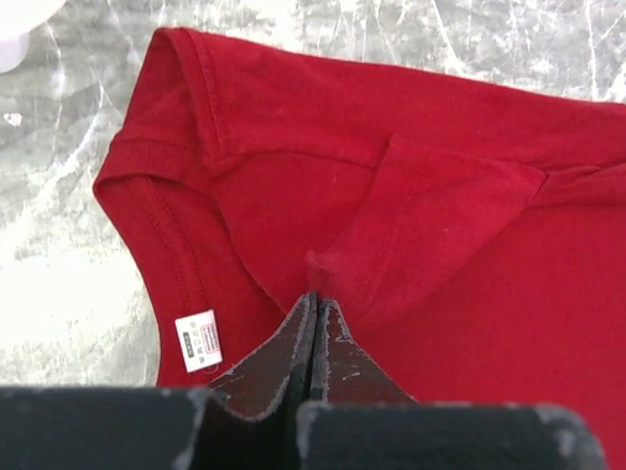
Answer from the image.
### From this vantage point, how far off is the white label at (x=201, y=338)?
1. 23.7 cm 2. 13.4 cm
1.

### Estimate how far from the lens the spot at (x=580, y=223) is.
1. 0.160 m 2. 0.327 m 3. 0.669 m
2.

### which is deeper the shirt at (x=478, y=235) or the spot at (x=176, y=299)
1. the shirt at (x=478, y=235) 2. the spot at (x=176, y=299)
1.

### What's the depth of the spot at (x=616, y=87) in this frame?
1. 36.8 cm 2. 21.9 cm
1.

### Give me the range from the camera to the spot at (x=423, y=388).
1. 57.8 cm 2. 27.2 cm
2.

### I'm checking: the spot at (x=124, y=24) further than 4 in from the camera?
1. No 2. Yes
2.

